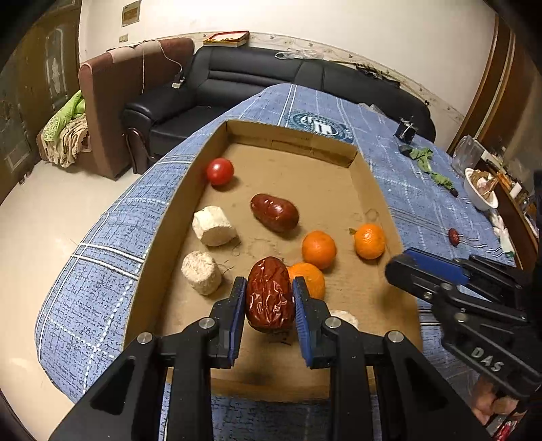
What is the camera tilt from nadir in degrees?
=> 42
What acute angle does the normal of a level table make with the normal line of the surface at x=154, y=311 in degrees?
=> 76
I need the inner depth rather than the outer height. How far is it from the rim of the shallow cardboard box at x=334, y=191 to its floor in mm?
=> 28
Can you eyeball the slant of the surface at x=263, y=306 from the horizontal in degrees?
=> 24
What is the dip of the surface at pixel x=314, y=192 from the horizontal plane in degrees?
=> 1
